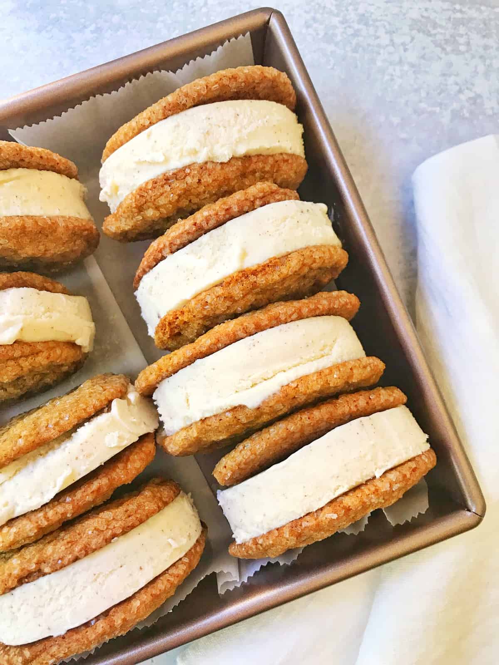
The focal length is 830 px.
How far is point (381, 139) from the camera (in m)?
0.350
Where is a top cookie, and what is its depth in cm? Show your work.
Location: (209, 95)
Endpoints: (106, 143), (285, 74)
Span in the image = sqrt((285 - 106)^2 + (143 - 74)^2) = 192 px
True span ≈ 6.4 cm
Distance from the camera = focal length * true span / span in the image = 830 * 6.4 / 192 = 27.7 cm
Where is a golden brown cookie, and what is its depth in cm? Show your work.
Location: (271, 406)
Endpoints: (166, 450), (381, 362)
Span in the image = sqrt((381 - 166)^2 + (450 - 362)^2) = 232 px
True span ≈ 7.5 cm
Distance from the camera = focal length * true span / span in the image = 830 * 7.5 / 232 = 26.8 cm
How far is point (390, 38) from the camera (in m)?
0.356
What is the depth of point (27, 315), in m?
0.280
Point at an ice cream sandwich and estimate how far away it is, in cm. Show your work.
Location: (257, 371)
Endpoints: (159, 413), (352, 331)
Span in the image = sqrt((352 - 159)^2 + (413 - 331)^2) = 210 px
True span ≈ 6.7 cm
Distance from the camera = focal length * true span / span in the image = 830 * 6.7 / 210 = 26.5 cm
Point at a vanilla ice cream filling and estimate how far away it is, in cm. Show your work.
Location: (321, 472)
Endpoints: (229, 520), (417, 424)
Span in the image = sqrt((417 - 229)^2 + (520 - 424)^2) = 211 px
True span ≈ 6.7 cm
Distance from the camera = focal length * true span / span in the image = 830 * 6.7 / 211 = 26.4 cm
